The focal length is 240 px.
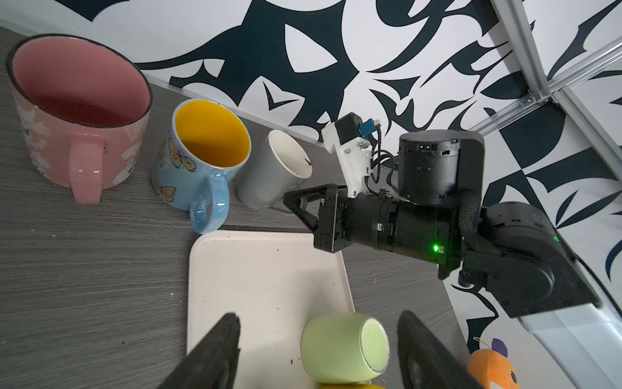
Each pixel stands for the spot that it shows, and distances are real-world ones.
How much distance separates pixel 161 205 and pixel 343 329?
0.901 ft

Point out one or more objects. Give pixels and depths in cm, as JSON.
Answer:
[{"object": "grey mug", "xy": [272, 170], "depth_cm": 31.4}]

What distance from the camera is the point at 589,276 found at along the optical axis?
0.176 metres

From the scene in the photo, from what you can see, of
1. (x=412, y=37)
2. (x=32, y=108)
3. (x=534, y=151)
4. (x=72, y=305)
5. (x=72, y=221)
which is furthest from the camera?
(x=534, y=151)

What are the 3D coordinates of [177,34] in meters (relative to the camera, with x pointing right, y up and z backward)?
(-0.195, 0.218, -0.346)

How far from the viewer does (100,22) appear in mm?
313

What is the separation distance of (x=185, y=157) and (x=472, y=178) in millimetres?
256

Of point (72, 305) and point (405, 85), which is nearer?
point (72, 305)

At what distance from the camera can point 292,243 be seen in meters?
0.409

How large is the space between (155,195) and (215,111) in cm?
12.8

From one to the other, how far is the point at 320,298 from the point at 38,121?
0.379 meters

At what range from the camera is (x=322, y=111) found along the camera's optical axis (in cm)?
55.0

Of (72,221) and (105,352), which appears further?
(72,221)

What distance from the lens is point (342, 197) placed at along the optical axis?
10.48 inches

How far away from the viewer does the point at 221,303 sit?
297 mm

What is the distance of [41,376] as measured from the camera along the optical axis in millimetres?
194

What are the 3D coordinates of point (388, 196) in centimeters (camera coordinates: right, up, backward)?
(8.4, -0.2, -25.4)

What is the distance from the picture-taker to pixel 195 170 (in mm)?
243
